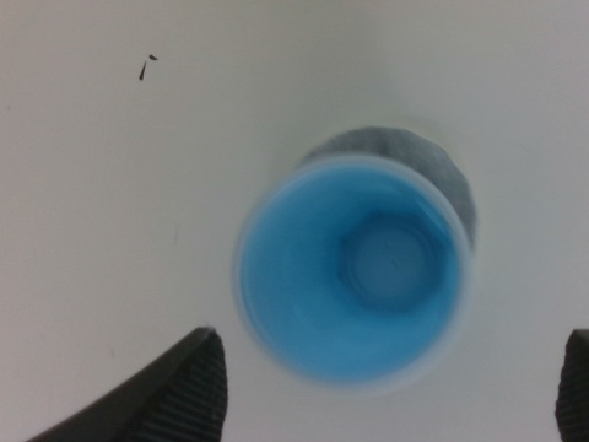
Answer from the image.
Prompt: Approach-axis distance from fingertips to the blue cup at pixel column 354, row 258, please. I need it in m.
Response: About 0.115 m

